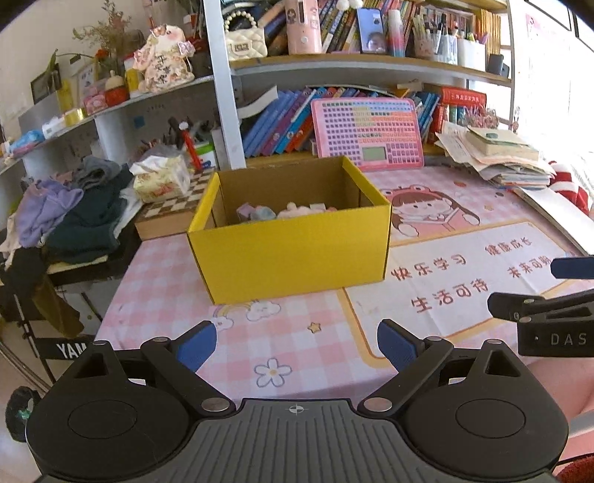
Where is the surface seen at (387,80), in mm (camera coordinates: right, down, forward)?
(322, -632, 812)

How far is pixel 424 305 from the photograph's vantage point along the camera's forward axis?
0.33 metres

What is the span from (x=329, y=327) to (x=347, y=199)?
0.26 meters

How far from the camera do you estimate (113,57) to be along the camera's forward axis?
1.821 ft

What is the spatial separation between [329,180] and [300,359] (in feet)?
1.09

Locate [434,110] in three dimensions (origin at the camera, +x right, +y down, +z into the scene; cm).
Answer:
(45.1, -48.2, 73.9)

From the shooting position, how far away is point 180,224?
529mm

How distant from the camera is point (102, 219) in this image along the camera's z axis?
19.93 inches

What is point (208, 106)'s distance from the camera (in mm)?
836

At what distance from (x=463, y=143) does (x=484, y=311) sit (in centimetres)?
58.9

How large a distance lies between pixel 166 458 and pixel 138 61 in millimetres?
777

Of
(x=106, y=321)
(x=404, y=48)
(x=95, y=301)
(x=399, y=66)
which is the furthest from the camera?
(x=95, y=301)

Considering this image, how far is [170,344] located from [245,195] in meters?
0.43

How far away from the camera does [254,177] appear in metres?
0.48

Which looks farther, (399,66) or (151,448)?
(399,66)

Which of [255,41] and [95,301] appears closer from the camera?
[255,41]

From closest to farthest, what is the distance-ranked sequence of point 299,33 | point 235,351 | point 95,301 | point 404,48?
1. point 235,351
2. point 299,33
3. point 404,48
4. point 95,301

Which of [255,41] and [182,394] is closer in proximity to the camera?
[182,394]

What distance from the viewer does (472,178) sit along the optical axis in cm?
67.0

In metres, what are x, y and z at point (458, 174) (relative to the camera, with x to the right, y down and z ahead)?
(0.476, -0.244, 0.694)

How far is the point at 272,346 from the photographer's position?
31.0 cm

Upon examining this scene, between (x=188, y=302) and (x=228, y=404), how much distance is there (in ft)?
1.15

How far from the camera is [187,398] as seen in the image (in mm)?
61
